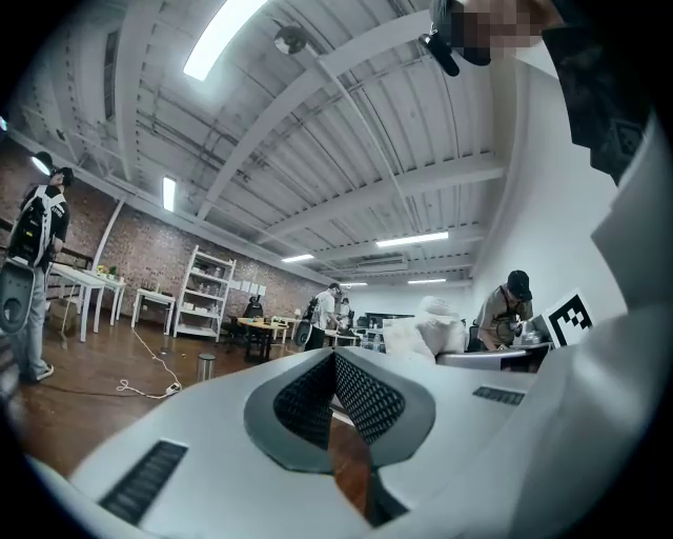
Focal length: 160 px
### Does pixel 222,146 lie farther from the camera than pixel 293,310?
No.

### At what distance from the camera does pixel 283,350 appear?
391 centimeters.

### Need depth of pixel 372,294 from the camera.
653 centimeters.

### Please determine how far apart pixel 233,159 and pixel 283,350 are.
430 centimeters.

